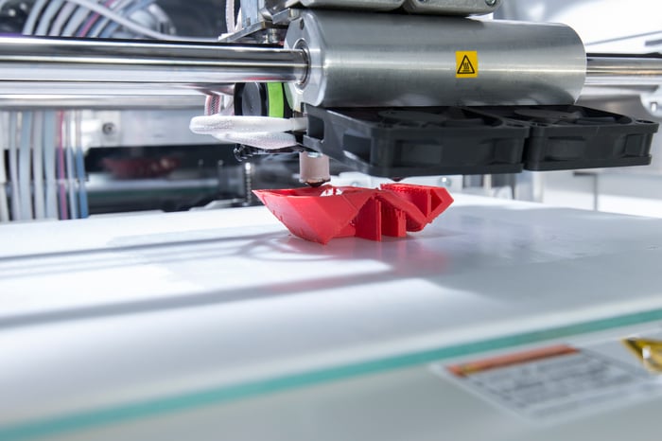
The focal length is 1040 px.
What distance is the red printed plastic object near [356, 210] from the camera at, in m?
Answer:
0.289 m
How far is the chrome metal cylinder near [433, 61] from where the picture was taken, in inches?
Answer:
10.7 in
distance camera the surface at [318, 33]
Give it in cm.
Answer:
26.2 cm
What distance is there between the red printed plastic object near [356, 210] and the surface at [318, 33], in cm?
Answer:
5.3 cm
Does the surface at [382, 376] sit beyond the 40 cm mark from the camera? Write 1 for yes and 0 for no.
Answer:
0
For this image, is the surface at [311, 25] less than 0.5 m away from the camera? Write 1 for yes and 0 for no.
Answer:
1
